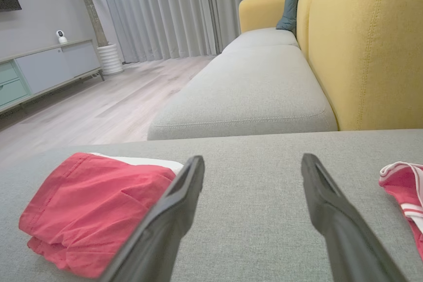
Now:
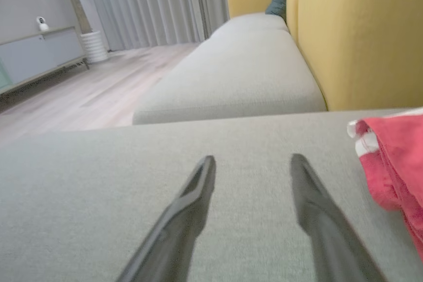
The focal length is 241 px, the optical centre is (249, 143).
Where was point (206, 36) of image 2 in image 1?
[217, 50]
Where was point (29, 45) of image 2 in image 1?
[48, 57]
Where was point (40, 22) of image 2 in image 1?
[59, 35]
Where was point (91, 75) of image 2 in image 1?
[106, 86]
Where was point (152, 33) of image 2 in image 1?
[166, 47]
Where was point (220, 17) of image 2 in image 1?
[231, 31]
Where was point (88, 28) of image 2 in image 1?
[105, 41]
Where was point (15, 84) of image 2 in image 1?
[33, 94]
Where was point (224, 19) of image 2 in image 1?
[236, 33]
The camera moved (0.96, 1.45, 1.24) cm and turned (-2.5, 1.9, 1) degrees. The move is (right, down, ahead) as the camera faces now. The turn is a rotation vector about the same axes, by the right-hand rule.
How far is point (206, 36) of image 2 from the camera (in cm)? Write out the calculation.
Match in image 1: (217, 50)
Lens distortion: small
With the camera's turn undone = (217, 50) rotated by (2.5, -1.9, -1) degrees = (206, 38)
Parallax in y = 38 - 36 = 2 px, too small to triangulate
Depth ~ 359.3 cm
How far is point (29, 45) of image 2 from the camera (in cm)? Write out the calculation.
Match in image 1: (48, 57)
Lens distortion: too large to triangulate
Depth ~ 211.2 cm
